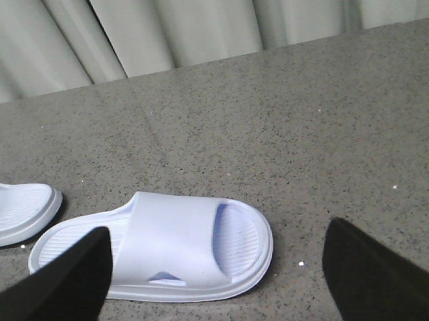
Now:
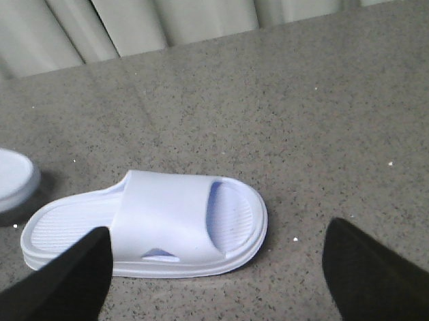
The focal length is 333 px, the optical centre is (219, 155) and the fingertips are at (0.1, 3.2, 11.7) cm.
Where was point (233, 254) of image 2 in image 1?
[239, 279]
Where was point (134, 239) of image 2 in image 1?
[140, 262]
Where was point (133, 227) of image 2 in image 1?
[140, 250]
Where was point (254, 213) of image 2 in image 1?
[259, 237]
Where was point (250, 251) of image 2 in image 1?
[256, 275]
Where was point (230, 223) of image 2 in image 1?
[236, 247]
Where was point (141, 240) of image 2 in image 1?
[148, 263]
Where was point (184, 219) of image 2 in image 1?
[190, 242]
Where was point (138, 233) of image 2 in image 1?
[145, 256]
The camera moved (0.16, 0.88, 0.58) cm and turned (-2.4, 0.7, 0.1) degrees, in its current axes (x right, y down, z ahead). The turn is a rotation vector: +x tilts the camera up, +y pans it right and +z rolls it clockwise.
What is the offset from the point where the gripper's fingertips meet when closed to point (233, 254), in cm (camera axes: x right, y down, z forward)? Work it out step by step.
Same point in image 1: (239, 279)
Lens distortion: small
Corrected for the turn = (239, 279) rotated by (2.4, -0.7, -0.1) degrees = (235, 263)
Disparity in y = 263 - 254 = 9 px, too small to triangulate
Depth by eye ≈ 26.5 cm
Right of the camera = (x - centre x) * depth / focal length = (233 - 219) * 26.5 / 333 = 1.1 cm
Down from the camera = (y - centre y) * depth / focal length = (254 - 155) * 26.5 / 333 = 7.9 cm
From the fingertips = (right, down, depth) - fingertips = (1.1, 7.9, 26.5) - (0.1, 3.2, 11.7) = (1.0, 4.7, 14.8) cm
Is that point where the fingertips would close? no
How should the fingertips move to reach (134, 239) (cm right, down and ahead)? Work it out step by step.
Same point in image 1: (140, 262)
Lens distortion: small
Corrected for the turn = (140, 262) rotated by (2.4, -0.7, -0.1) degrees = (137, 247)
Disparity in y = 247 - 239 = 8 px, too small to triangulate
Depth by eye ≈ 26.8 cm
Right of the camera = (x - centre x) * depth / focal length = (134 - 219) * 26.8 / 333 = -6.8 cm
Down from the camera = (y - centre y) * depth / focal length = (239 - 155) * 26.8 / 333 = 6.8 cm
From the fingertips = (right, down, depth) - fingertips = (-6.8, 6.8, 26.8) - (0.1, 3.2, 11.7) = (-6.9, 3.6, 15.1) cm
Is that point where the fingertips would close? no
